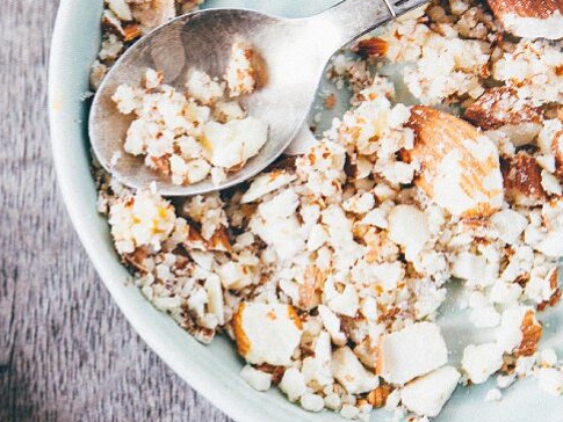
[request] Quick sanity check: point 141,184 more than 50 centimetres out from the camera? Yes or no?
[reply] no
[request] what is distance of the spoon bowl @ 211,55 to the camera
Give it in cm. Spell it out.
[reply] twenty-four centimetres
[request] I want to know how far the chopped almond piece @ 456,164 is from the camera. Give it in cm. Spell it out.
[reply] twenty-three centimetres
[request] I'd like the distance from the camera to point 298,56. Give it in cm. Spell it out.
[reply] twenty-four centimetres
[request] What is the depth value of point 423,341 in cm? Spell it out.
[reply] twenty-three centimetres
